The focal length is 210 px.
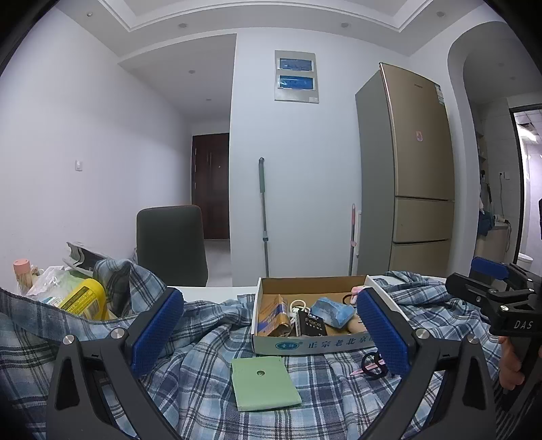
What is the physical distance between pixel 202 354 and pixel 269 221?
4.106 ft

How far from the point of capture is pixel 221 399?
0.541ft

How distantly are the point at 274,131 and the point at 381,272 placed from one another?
1172 mm

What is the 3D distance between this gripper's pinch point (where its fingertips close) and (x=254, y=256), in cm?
137.6

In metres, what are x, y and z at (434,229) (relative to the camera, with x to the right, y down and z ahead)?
(0.979, 0.009, 0.963)

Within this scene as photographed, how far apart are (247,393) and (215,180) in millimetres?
4068

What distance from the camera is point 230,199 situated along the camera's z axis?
1.42 metres

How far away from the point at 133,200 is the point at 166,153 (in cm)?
113.2

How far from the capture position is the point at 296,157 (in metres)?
1.39

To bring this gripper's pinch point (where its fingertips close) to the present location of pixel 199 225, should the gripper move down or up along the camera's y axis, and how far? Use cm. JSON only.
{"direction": "up", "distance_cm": 5.0}

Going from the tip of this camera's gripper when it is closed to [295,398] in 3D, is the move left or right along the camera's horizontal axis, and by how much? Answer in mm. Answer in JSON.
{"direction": "right", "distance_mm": 28}

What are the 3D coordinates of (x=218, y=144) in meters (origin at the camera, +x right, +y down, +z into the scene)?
(-1.044, -1.675, 3.819)

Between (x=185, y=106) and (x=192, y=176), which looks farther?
(x=192, y=176)

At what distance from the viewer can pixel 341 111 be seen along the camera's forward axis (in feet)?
4.34

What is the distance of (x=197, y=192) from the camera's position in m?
3.99

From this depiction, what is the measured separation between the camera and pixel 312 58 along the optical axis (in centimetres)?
123.2

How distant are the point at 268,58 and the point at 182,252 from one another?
1543 mm

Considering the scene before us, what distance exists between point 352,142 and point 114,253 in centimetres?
237.6

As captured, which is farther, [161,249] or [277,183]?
[277,183]

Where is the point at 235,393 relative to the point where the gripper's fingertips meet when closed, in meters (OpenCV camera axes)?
(-0.038, 0.149, 0.045)

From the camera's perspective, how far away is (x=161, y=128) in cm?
250.1

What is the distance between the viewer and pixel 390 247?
3.384ft

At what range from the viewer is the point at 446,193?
92.6 cm

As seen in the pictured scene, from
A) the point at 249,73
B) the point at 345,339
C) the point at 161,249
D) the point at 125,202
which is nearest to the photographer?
the point at 345,339

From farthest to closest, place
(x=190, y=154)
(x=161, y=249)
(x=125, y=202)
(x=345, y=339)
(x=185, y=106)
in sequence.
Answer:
(x=190, y=154) > (x=185, y=106) > (x=125, y=202) > (x=161, y=249) > (x=345, y=339)

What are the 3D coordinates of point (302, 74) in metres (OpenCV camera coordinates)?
(0.244, -1.181, 1.265)
